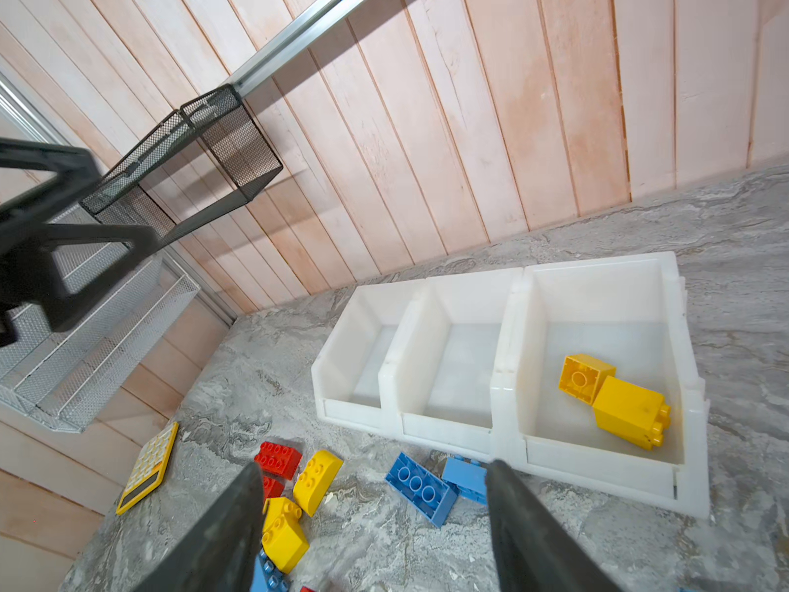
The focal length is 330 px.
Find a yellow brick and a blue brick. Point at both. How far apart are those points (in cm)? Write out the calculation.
Yellow brick: pixel (585, 373), depth ≈ 29.6 cm
Blue brick: pixel (427, 492), depth ≈ 31.0 cm
Offset in the image plane ≈ 17.6 cm
Depth offset = 31.0 - 29.6 = 1.4 cm
Total distance = sqrt(offset in the image plane^2 + depth offset^2) = sqrt(17.6^2 + 1.4^2) = 17.7 cm
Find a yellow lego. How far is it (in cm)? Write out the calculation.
Location: (631, 412)
Opposite edges: (621, 437), (643, 388)
Apparent size = sqrt((643 - 621)^2 + (437 - 388)^2) = 54 px
Physical size ≈ 4.1 cm
Distance = focal length * physical size / apparent size = 330 * 4.1 / 54 = 25.1 cm
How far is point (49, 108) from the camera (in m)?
0.656
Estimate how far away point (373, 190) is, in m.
0.585
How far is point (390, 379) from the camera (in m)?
0.347
